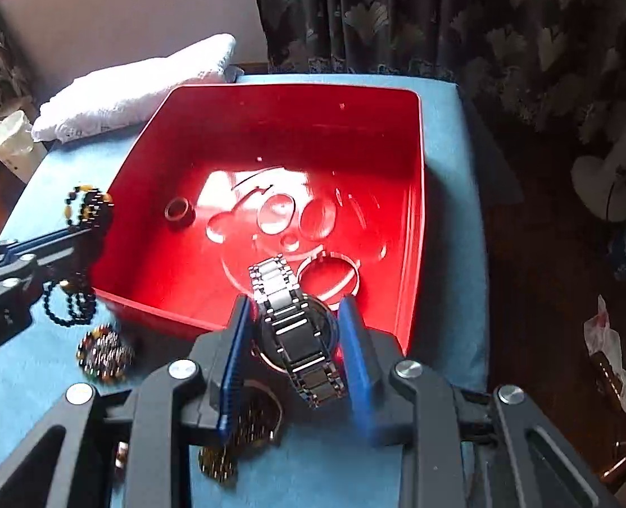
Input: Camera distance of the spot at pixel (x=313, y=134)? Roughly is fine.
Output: 34 cm.
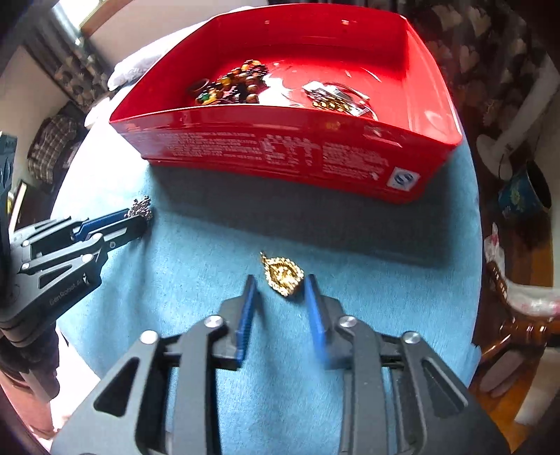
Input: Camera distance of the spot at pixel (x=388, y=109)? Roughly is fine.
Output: 16 cm.
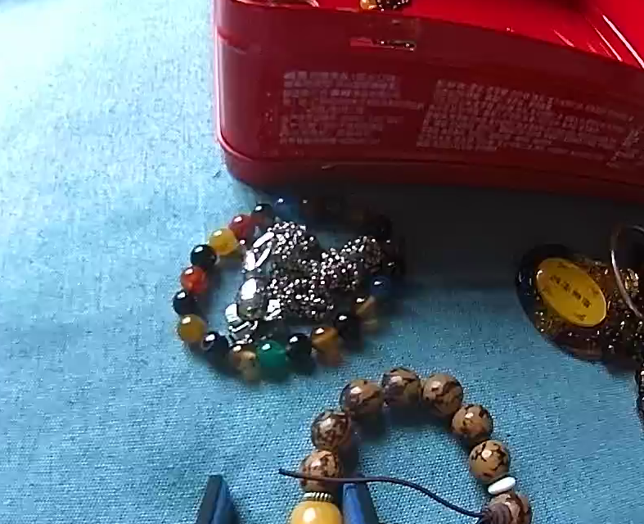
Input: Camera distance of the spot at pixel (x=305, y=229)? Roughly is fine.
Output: 15 cm.
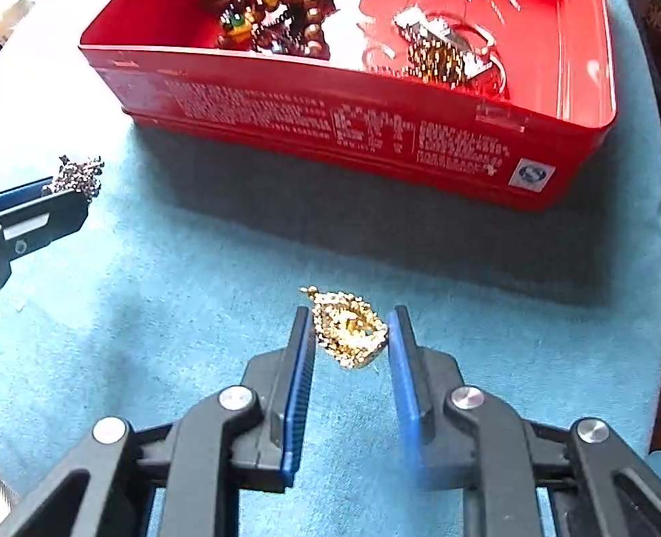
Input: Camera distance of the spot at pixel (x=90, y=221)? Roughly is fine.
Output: 21 cm.
